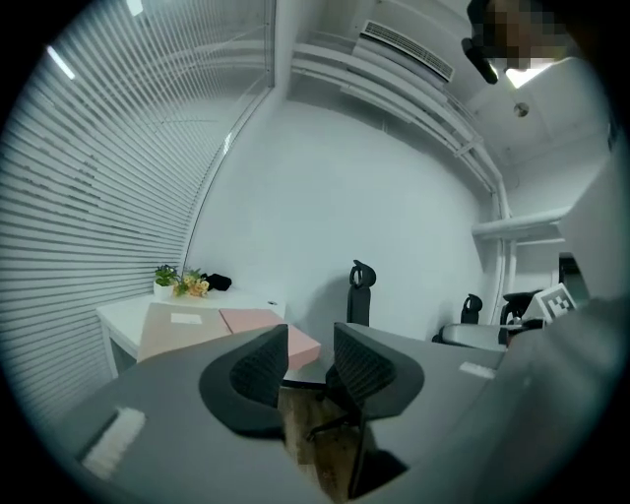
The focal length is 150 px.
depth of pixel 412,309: 1.20 m
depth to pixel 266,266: 1.02 m
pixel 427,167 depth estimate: 1.41 m
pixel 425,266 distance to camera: 1.26 m
